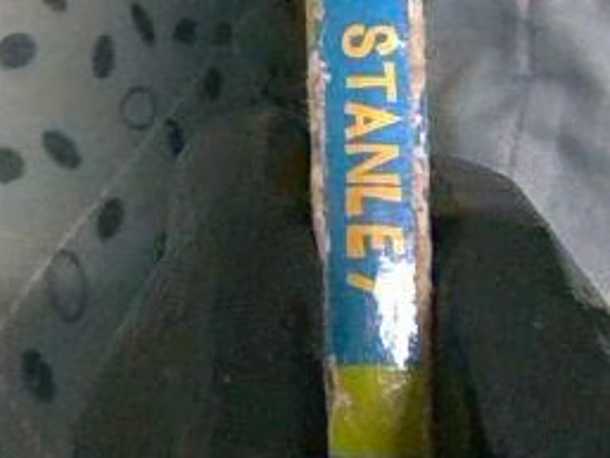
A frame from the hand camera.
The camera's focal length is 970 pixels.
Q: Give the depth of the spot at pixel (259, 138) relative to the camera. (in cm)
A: It's roughly 8 centimeters from the lens.
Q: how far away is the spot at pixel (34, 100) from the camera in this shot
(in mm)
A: 137 millimeters or so.
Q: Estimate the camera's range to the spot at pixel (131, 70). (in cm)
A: Roughly 16 centimeters from the viewpoint.
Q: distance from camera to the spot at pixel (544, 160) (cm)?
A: That's 24 centimeters.
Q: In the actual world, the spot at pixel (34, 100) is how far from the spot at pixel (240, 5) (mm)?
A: They're about 62 millimeters apart.
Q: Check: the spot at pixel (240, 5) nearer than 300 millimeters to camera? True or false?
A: true
